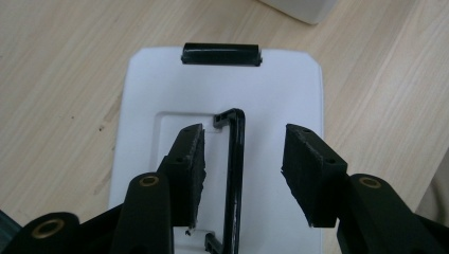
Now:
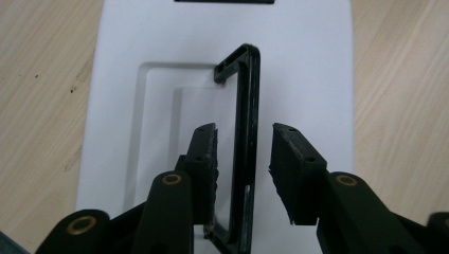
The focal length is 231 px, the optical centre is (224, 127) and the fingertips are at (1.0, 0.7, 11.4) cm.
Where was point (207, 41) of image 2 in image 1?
[207, 95]
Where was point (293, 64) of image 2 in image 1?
[274, 112]
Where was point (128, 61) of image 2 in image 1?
[147, 109]
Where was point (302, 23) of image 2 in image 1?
[281, 81]
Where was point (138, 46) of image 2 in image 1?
[155, 98]
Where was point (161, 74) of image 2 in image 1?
[172, 121]
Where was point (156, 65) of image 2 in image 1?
[168, 113]
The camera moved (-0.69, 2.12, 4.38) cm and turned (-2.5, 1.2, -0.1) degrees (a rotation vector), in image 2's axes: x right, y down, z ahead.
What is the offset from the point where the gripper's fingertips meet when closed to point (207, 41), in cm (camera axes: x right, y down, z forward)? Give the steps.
Match in image 1: (207, 95)
Lens distortion: small
Corrected for the turn = (207, 95) rotated by (2.5, -1.2, 0.1) degrees = (202, 85)
Disparity in y = 85 - 41 = 44 px
Pixels from centre = 85 - 127 = -42 px
Depth = (focal length · move down - pixels from centre · move ahead) / disparity = (231 · 2.12 - (-42) · 4.38) / 44 = (489.72 - (-183.96)) / 44 = 673.68 / 44 = 15.3 cm
Right of the camera = (x - centre x) · depth / focal length = (207 - 224) · 15.3 / 231 = -1.1 cm
Down from the camera = (y - centre y) · depth / focal length = (41 - 127) · 15.3 / 231 = -5.7 cm
Offset = (right, down, depth) - fingertips = (-1.1, -5.7, 15.3) - (1.0, 0.7, 11.4) = (-2.1, -6.4, 3.9) cm
Is that point where the fingertips would close? no
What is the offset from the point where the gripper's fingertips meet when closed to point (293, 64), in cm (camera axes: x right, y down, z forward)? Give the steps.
Match in image 1: (274, 112)
Lens distortion: small
Corrected for the turn = (274, 112) rotated by (2.5, -1.2, 0.1) degrees = (269, 102)
Disparity in y = 102 - 64 = 38 px
Pixels from centre = 102 - 127 = -25 px
Depth = (focal length · move down - pixels from centre · move ahead) / disparity = (231 · 2.12 - (-25) · 4.38) / 38 = (489.72 - (-109.5)) / 38 = 599.22 / 38 = 15.8 cm
Right of the camera = (x - centre x) · depth / focal length = (293 - 224) · 15.8 / 231 = 4.7 cm
Down from the camera = (y - centre y) · depth / focal length = (64 - 127) · 15.8 / 231 = -4.3 cm
Offset = (right, down, depth) - fingertips = (4.7, -4.3, 15.8) - (1.0, 0.7, 11.4) = (3.7, -5.0, 4.4) cm
Is that point where the fingertips would close? no
